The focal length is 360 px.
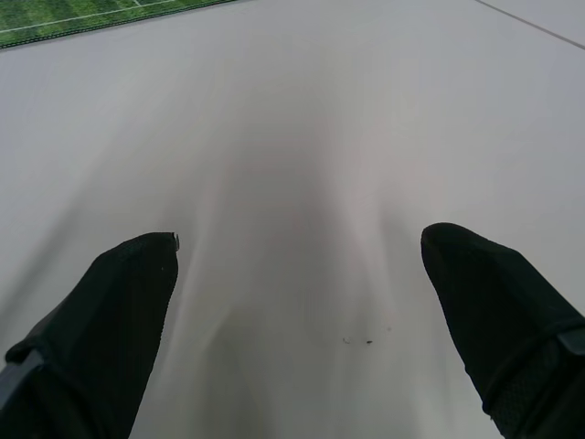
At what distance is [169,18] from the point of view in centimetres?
22.2

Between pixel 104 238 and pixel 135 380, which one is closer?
pixel 135 380

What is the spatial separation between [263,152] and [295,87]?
0.05 m

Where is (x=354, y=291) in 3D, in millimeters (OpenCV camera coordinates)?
(22, 24, 119)

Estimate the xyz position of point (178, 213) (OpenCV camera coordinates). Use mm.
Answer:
(-39, -1, 131)

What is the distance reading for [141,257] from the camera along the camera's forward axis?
3.08 inches

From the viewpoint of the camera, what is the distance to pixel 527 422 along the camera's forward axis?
0.203 feet

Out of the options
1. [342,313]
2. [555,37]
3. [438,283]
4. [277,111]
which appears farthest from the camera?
[555,37]

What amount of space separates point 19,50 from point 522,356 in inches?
9.85

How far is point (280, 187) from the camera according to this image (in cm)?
14.1

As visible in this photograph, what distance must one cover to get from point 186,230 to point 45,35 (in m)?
0.16

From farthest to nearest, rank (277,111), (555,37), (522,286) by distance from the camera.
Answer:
(555,37) > (277,111) > (522,286)

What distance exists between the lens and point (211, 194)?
0.14 meters

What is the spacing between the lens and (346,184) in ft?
0.47

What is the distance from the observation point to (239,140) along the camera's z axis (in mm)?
156

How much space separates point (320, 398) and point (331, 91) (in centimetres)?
14.1

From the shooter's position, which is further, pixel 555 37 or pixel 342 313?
pixel 555 37

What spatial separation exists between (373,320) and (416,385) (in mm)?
22

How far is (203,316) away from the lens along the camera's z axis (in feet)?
0.36

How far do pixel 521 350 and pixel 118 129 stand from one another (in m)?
0.16

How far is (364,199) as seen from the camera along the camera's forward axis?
140mm

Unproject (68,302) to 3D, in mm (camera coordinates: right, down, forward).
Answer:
(-38, 15, 62)
